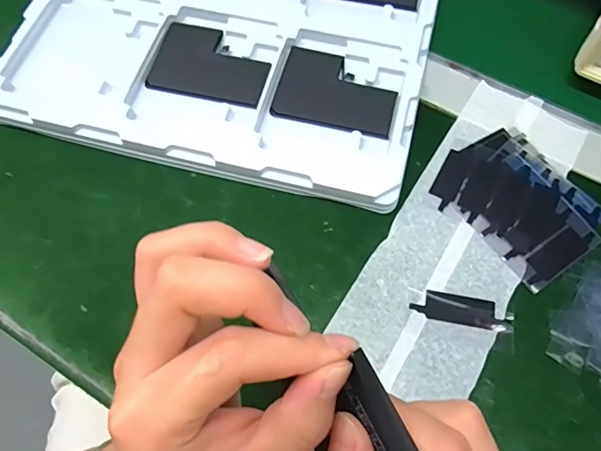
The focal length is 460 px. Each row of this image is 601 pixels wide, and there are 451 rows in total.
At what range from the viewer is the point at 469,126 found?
352mm

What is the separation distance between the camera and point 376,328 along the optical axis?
28.9 cm

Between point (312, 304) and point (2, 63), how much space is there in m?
0.300

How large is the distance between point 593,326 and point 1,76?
17.71 inches

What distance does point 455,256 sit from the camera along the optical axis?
0.309 meters

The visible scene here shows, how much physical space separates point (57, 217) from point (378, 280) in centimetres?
22.1

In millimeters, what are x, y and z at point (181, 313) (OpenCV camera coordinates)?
(-35, 26, 134)

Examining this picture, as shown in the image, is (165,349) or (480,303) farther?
(480,303)

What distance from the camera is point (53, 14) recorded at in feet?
1.272

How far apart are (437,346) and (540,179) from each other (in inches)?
5.70

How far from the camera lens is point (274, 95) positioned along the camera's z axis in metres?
0.348

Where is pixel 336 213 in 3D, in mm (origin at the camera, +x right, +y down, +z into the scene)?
(25, -8, 321)

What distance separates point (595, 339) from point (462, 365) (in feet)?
0.276

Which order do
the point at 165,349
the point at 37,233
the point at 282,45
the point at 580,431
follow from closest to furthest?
the point at 165,349, the point at 580,431, the point at 37,233, the point at 282,45

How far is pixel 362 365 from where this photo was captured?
0.151 metres

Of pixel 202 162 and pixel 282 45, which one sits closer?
pixel 202 162

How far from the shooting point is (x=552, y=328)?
0.289 metres

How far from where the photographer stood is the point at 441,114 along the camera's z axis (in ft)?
1.172

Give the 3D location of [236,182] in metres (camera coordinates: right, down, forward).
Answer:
(-0.045, -0.030, 0.328)

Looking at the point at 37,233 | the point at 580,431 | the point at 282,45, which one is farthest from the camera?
the point at 282,45

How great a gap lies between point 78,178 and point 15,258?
0.219 feet

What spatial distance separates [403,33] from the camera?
370mm

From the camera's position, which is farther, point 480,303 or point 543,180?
point 543,180
